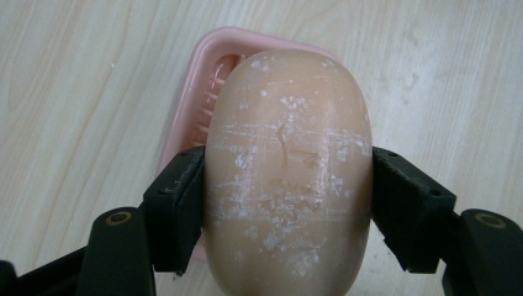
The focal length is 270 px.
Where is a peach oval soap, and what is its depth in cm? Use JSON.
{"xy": [289, 149], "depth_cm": 7.6}
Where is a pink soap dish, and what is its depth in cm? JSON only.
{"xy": [230, 45], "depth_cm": 14.6}
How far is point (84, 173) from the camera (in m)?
0.170
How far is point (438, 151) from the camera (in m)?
0.168
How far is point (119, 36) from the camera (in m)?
0.177
